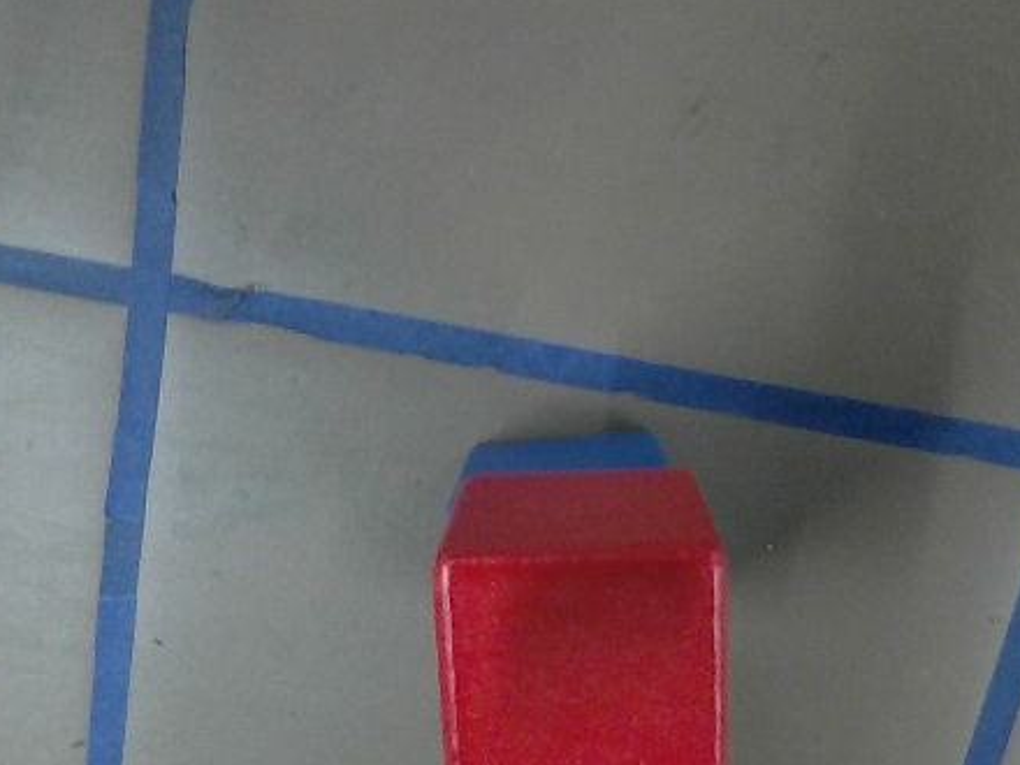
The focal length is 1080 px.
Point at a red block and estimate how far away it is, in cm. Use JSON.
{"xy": [578, 578], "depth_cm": 18.1}
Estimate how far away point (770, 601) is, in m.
0.283
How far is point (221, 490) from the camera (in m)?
0.281
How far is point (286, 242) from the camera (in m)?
0.264
